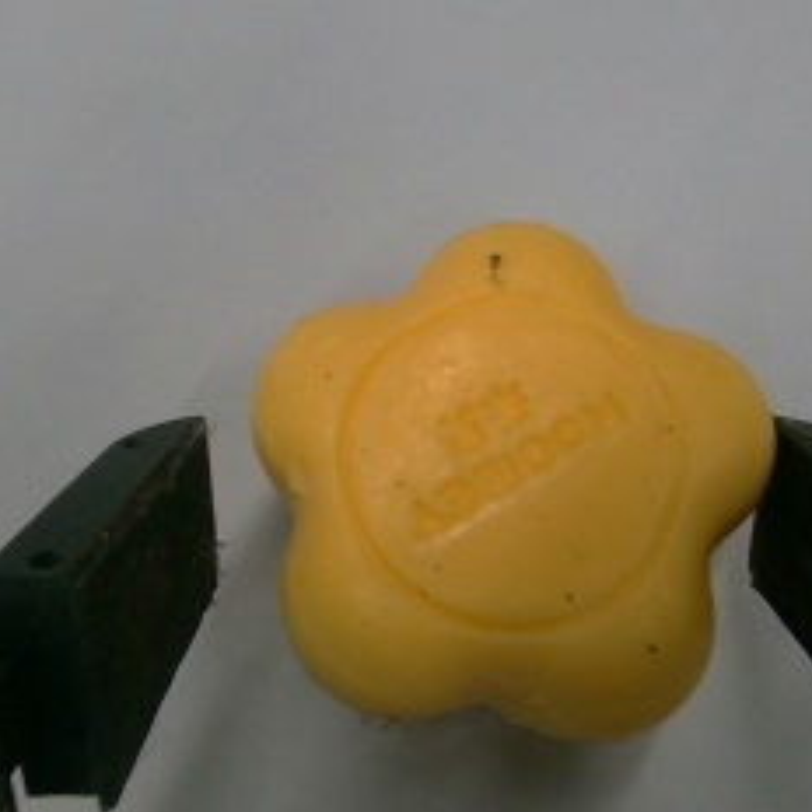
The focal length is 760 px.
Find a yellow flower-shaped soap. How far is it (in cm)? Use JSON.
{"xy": [519, 442], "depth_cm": 8.5}
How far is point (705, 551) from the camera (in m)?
0.085
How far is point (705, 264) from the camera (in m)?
0.127
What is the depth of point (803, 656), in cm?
11.0
